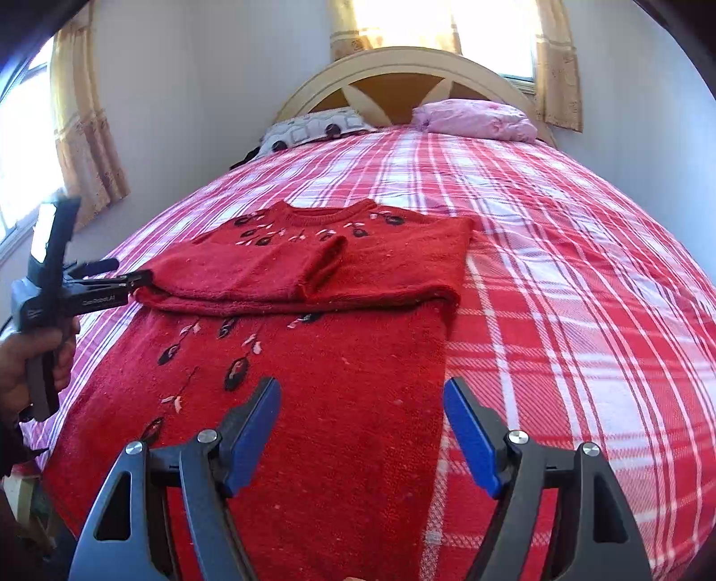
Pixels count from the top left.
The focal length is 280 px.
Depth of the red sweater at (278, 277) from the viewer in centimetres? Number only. 24.7
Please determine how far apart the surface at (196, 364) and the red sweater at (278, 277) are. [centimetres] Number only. 10.9
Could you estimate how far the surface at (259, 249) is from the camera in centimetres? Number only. 31.7
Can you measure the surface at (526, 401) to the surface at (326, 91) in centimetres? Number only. 185.3
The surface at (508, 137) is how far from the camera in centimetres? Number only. 90.9
